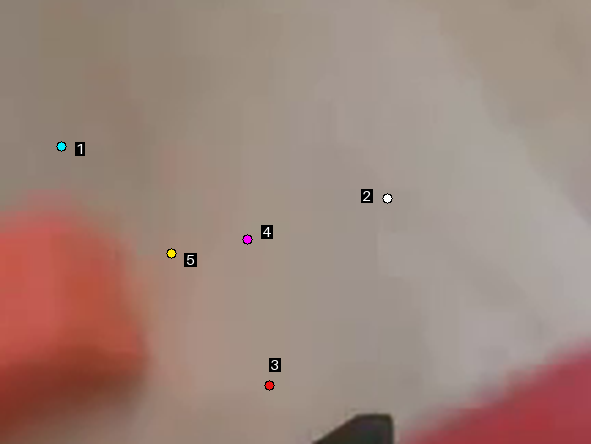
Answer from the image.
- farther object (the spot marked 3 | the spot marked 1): the spot marked 1
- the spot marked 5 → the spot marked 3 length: 36 millimeters
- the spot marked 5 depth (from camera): 198 millimeters
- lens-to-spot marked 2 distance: 188 millimeters
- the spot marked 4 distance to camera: 194 millimeters
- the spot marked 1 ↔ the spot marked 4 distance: 49 millimeters
